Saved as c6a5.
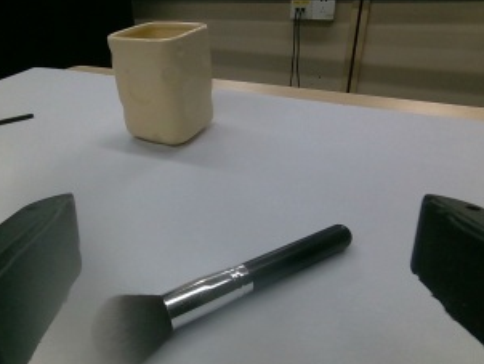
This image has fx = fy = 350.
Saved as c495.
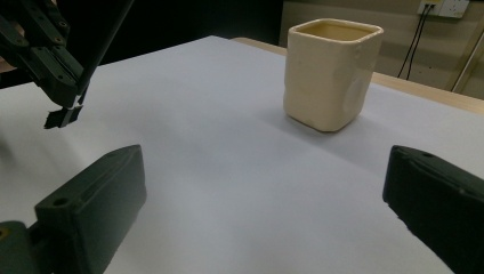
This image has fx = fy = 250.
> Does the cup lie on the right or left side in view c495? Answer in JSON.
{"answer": "right"}
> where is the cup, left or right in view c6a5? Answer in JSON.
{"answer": "left"}
